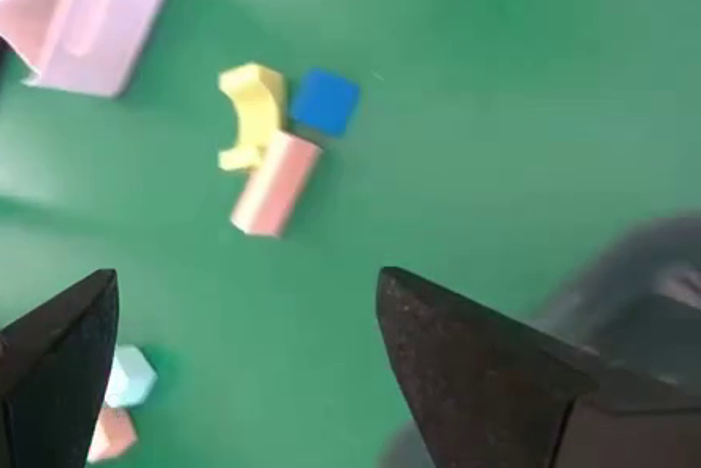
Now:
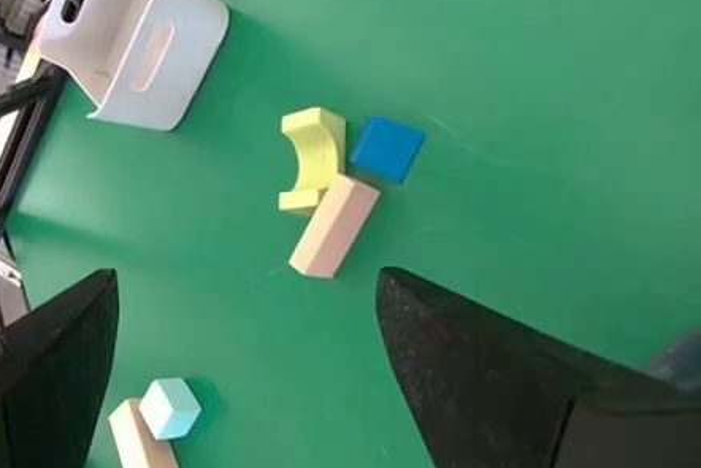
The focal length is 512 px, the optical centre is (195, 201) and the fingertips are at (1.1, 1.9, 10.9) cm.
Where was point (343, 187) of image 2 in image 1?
[283, 145]
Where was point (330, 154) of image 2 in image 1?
[270, 112]
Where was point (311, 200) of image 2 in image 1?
[252, 159]
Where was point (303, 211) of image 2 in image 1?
[245, 170]
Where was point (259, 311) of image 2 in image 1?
[206, 273]
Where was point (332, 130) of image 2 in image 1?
[271, 88]
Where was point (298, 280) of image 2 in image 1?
[242, 238]
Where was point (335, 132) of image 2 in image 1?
[274, 89]
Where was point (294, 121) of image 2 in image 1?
[232, 79]
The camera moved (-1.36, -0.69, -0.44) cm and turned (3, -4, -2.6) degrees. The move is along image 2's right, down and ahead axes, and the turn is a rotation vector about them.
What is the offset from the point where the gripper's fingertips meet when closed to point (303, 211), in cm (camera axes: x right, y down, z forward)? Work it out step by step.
Same point in image 1: (245, 170)
Lens distortion: small
With the camera's turn undone = (245, 170) rotated by (-3, 4, 2.6) degrees = (282, 200)
Shift in x = 282 − 303 = -21 px
Pixels from centre = 282 − 195 = 87 px
Depth = (focal length × move right − pixels from centre × move ahead) / shift = (512 × (-1.36) − 87 × (-0.44)) / (-21) = (-696.32 − (-38.28)) / (-21) = -658.04 / (-21) = 31.3 cm
Right of the camera = (x − centre x) × depth / focal length = (303 − 195) × 31.3 / 512 = 6.6 cm
Down from the camera = (y − centre y) × depth / focal length = (211 − 201) × 31.3 / 512 = 0.6 cm
Offset = (right, down, depth) − fingertips = (6.6, 0.6, 31.3) − (1.1, 1.9, 10.9) = (5.5, -1.3, 20.4) cm
If I closed now, would that point be between the fingertips? no
